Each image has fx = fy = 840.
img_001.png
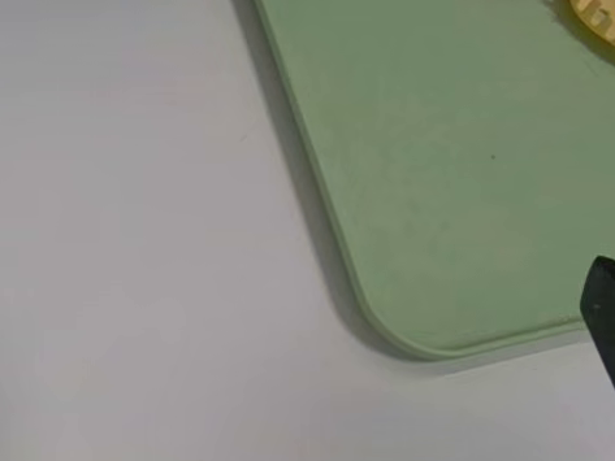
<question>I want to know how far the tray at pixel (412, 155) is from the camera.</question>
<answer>about 37.8 cm</answer>
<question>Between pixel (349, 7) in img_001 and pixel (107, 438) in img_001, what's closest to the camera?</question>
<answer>pixel (107, 438) in img_001</answer>
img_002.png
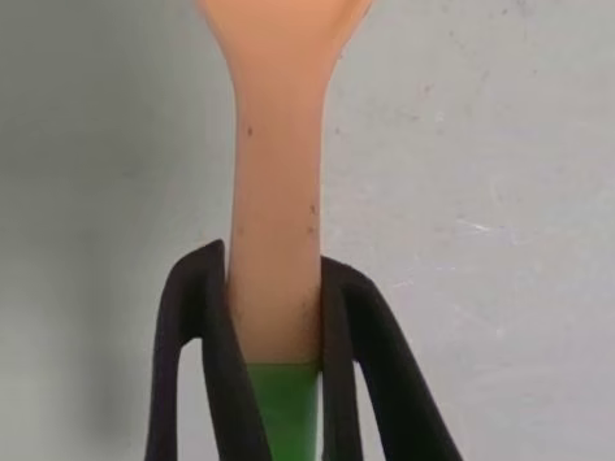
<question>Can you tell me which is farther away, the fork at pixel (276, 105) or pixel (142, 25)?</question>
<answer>pixel (142, 25)</answer>
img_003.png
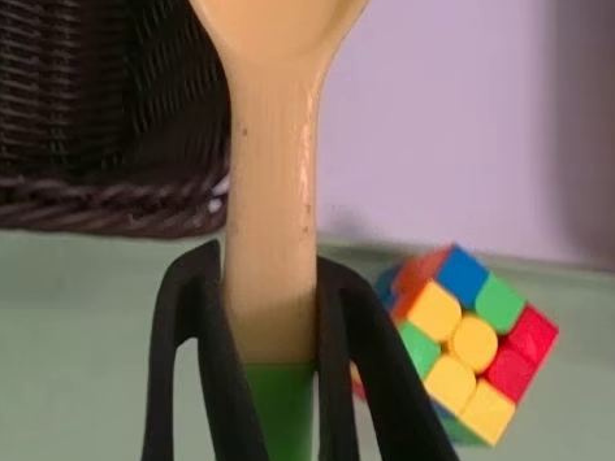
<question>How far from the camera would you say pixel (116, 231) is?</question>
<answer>about 24.5 cm</answer>
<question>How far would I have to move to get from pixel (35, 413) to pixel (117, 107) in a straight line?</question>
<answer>about 12.8 cm</answer>
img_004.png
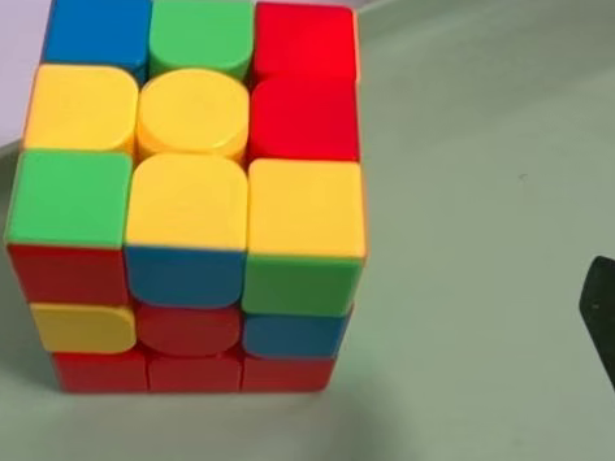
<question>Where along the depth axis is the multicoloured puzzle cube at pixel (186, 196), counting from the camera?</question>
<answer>about 13.1 cm</answer>
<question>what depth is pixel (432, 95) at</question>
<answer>about 22.8 cm</answer>
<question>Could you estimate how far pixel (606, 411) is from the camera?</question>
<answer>about 18.1 cm</answer>
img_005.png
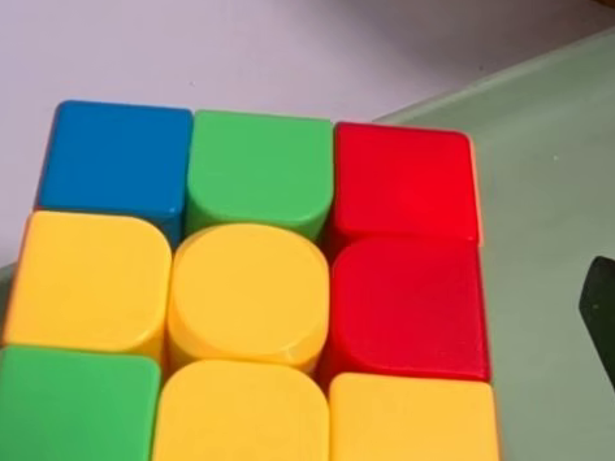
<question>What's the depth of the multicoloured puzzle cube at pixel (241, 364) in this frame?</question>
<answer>about 9.3 cm</answer>
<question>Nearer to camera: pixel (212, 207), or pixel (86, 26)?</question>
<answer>pixel (212, 207)</answer>
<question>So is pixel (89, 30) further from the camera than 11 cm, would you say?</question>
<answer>yes</answer>
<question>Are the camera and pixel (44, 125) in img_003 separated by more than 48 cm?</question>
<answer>no</answer>
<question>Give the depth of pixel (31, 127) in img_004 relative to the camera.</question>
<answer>about 13.5 cm</answer>
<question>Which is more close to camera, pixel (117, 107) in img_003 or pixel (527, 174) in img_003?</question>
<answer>pixel (117, 107) in img_003</answer>
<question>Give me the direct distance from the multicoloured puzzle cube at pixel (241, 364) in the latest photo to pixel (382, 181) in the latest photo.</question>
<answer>about 3.2 cm</answer>
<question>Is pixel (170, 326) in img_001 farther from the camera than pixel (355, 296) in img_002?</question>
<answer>yes</answer>
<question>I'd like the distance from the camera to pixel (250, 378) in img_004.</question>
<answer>about 16.6 cm</answer>
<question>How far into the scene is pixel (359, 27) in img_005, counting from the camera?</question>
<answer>about 21.8 cm</answer>
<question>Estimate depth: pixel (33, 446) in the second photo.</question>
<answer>about 18.8 cm</answer>
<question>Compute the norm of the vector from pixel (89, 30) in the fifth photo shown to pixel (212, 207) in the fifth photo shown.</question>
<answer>about 12.0 cm</answer>
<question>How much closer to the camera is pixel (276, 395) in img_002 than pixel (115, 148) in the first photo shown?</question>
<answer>21.7 cm</answer>
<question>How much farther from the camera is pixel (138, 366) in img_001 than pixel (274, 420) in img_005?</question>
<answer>21.6 cm</answer>
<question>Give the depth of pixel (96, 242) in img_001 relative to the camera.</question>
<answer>about 32.3 cm</answer>
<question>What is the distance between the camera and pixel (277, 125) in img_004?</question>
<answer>about 14.2 cm</answer>
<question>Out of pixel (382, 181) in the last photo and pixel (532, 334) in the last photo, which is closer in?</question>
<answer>pixel (382, 181) in the last photo</answer>
